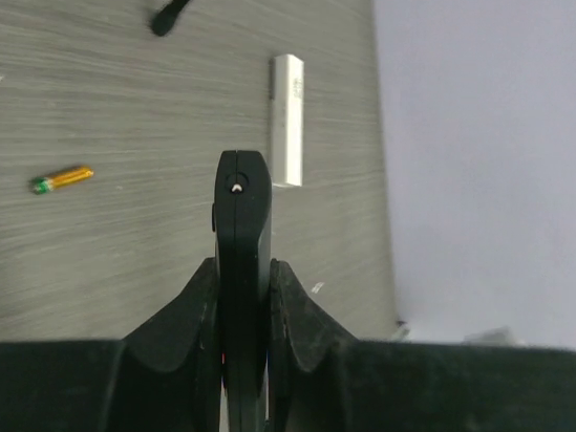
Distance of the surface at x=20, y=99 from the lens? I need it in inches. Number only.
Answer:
11.2
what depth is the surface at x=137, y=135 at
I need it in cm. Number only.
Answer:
36.5
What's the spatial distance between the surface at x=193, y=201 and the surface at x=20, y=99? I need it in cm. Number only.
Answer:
17.3
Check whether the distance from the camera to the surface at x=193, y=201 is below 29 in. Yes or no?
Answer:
yes
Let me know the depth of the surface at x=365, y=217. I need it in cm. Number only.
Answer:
75.3
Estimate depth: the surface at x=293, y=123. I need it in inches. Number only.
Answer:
20.7
